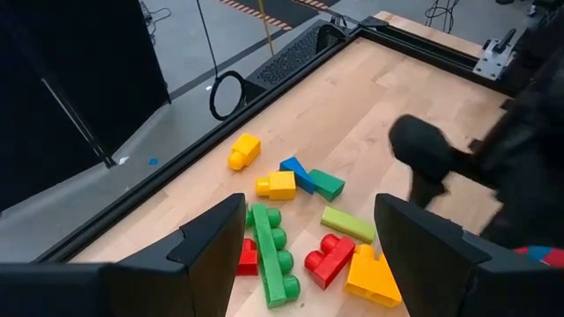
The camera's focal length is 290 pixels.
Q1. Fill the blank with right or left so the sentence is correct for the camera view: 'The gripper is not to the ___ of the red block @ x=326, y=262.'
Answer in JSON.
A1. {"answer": "right"}

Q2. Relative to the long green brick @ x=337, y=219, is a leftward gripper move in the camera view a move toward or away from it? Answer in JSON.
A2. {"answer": "away from"}

